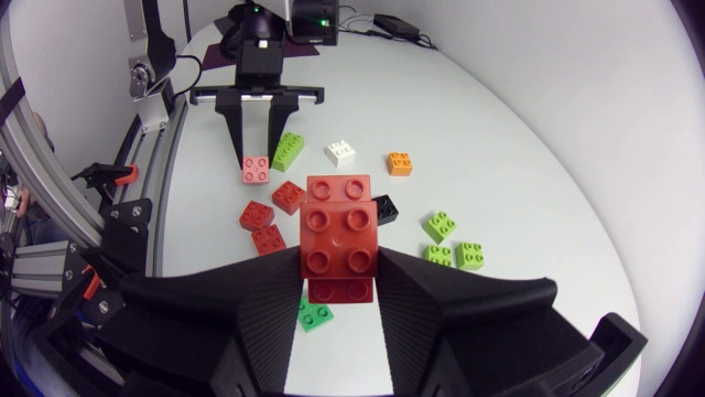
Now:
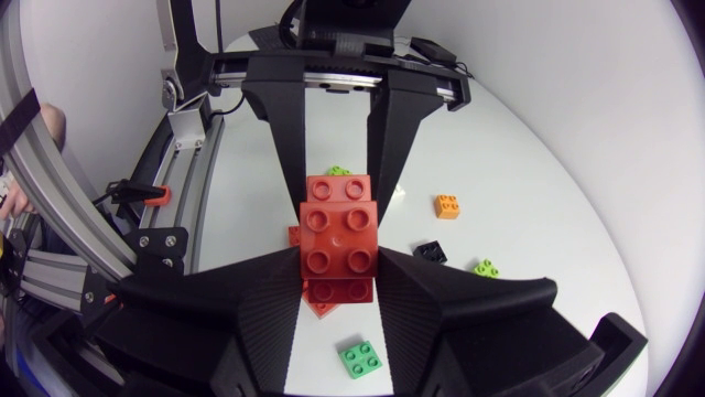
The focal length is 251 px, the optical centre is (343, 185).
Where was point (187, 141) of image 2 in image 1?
[153, 124]
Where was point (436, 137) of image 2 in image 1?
[392, 102]
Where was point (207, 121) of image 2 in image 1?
[170, 104]
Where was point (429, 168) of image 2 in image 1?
[382, 130]
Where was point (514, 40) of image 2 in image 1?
[476, 9]
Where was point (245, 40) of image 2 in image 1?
[210, 28]
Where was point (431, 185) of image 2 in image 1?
[383, 146]
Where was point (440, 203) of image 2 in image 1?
[391, 160]
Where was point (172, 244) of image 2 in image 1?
[138, 213]
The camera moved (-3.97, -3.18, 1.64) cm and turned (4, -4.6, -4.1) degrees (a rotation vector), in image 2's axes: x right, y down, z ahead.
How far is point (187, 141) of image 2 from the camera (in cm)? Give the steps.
Same point in image 1: (153, 124)
Lens distortion: too large to triangulate
Estimated depth: about 34.6 cm
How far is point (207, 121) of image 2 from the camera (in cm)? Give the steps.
Same point in image 1: (170, 104)
Lens distortion: too large to triangulate
Estimated depth: about 36.9 cm
